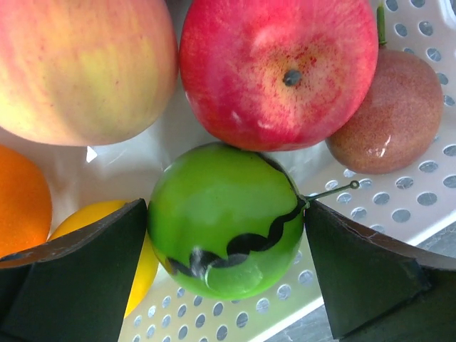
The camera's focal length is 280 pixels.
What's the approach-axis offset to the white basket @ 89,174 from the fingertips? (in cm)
I'd say 3 cm.
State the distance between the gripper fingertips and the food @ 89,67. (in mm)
Around 91 mm, I'd say.
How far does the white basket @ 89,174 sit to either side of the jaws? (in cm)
Probably 9 cm to the left.
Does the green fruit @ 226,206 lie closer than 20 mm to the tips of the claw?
No.
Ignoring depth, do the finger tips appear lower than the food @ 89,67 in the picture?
Yes.
